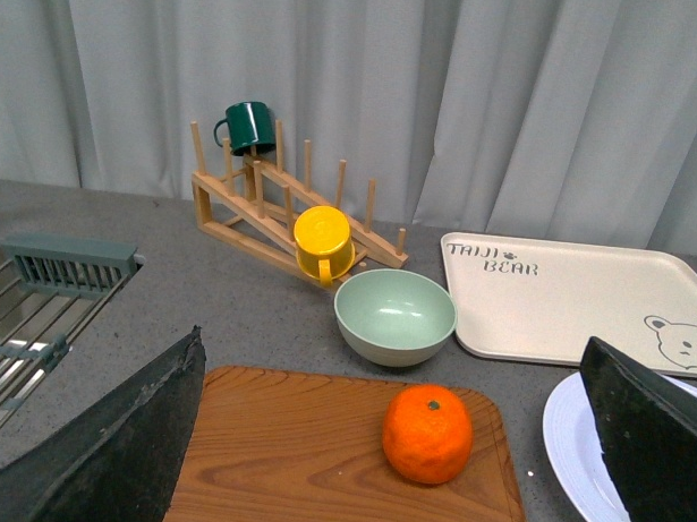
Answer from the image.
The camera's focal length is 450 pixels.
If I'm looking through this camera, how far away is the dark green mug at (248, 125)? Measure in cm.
About 67.5cm.
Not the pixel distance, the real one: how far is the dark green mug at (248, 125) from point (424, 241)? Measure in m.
About 0.327m.
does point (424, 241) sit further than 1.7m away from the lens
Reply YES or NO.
NO.
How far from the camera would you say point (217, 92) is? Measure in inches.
About 27.4in.
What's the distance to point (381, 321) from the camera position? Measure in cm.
About 54.3cm.
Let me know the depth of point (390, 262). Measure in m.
About 0.659m.
